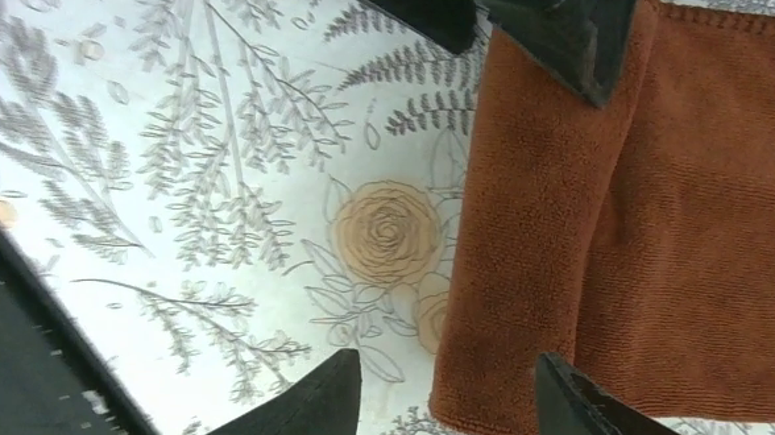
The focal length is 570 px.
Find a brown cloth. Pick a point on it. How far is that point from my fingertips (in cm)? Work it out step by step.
Where the fingertips would meet: at (446, 362), depth ≈ 14.9 cm
Brown cloth: at (725, 230), depth ≈ 20.7 cm
Forward = object depth − fingertip depth = 20.7 − 14.9 = 5.8 cm
Right of the fingertips ≈ 10.1 cm
Down from the fingertips ≈ -4.1 cm
Straight-line distance = √(forward² + right² + down²) = √(5.8² + 10.1² + (-4.1)²) = 12.3 cm
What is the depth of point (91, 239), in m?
0.205
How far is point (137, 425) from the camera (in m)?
0.214
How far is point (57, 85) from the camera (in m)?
0.199
